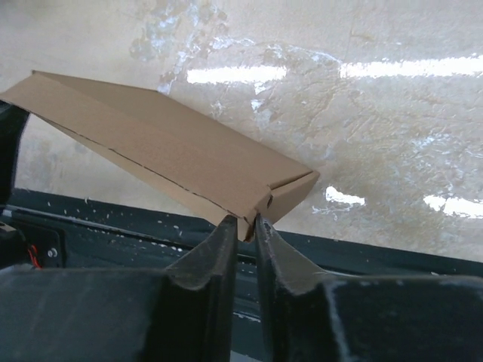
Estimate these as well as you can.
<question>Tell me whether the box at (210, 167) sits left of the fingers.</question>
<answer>yes</answer>
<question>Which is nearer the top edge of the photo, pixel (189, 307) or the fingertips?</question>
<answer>the fingertips</answer>
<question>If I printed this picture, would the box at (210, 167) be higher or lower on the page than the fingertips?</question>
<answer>higher</answer>
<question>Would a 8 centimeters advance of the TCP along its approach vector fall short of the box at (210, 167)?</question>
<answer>no</answer>
